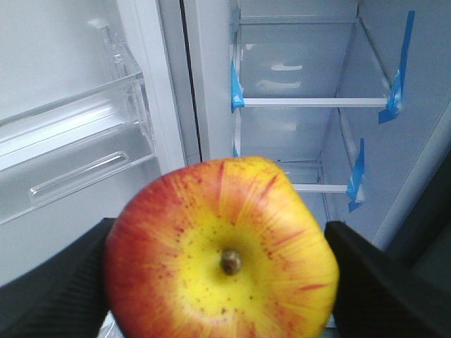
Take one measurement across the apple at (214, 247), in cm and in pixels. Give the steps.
Real size ≈ 6.1 cm
Endpoints: (106, 247), (328, 247)
Size in the image = 328 - 106 = 222 px
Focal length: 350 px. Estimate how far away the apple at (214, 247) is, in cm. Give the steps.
Depth = focal length * real size / size in the image = 350 * 6.1 / 222 = 9.6 cm
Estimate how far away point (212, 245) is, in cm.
9.4
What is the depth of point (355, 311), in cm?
9.1
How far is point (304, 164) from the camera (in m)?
1.201
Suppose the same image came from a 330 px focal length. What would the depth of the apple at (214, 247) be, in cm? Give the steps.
Depth = focal length * real size / size in the image = 330 * 6.1 / 222 = 9.1 cm
